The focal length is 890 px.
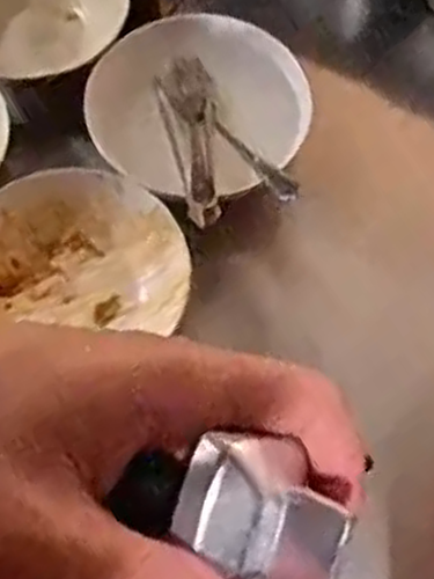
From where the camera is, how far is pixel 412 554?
0.60m

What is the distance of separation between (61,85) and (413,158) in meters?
0.29

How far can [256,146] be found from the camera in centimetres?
67.8

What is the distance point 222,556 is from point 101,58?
21.23 inches

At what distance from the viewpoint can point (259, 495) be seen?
240 mm

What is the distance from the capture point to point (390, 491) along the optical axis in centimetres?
62.5

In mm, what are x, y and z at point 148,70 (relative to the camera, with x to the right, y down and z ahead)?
(-56, -178, 715)

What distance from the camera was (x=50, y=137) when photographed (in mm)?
720

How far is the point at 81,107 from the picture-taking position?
714 mm

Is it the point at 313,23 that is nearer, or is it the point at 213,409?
the point at 213,409

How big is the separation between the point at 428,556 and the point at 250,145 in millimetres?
320

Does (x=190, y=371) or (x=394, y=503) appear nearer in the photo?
(x=190, y=371)

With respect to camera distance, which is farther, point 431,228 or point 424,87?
point 424,87

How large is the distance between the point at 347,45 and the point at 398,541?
50.4 centimetres

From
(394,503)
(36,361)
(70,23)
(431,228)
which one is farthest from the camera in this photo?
(70,23)

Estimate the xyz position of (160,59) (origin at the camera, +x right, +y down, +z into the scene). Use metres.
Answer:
(-0.046, -0.186, 0.712)

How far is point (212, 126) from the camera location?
685 mm

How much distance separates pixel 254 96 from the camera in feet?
2.27

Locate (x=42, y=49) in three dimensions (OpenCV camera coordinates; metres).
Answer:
(-0.151, -0.208, 0.768)

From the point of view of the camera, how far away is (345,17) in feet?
2.86

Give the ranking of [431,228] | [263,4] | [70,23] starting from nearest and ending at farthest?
[431,228]
[70,23]
[263,4]

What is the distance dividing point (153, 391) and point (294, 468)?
4.5 centimetres

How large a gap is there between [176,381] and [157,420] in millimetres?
11
